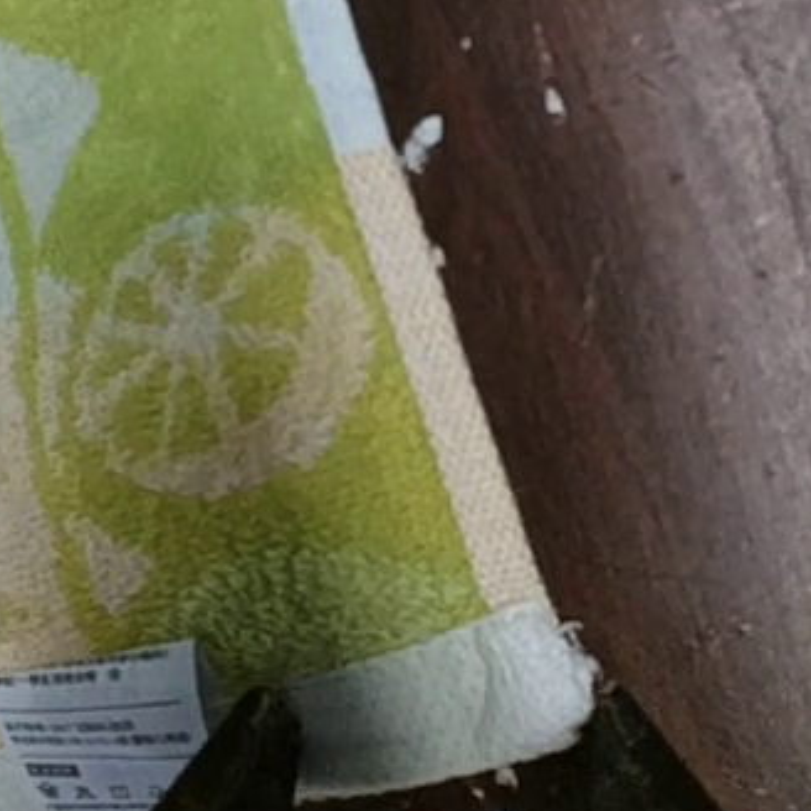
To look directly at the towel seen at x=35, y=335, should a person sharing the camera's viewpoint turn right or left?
Left
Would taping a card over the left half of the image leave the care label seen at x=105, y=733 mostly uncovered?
No
